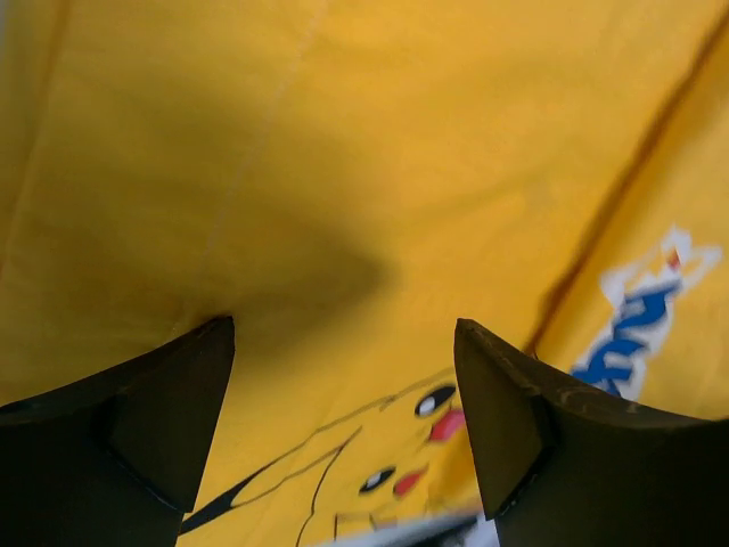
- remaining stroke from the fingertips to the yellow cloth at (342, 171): 3 centimeters.
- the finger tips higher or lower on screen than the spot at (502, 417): Higher.
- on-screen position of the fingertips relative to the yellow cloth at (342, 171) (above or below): Below.
